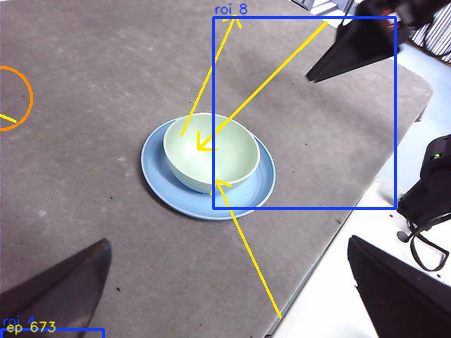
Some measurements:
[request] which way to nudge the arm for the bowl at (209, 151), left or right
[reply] left
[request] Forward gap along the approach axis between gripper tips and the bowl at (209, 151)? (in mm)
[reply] ~383 mm
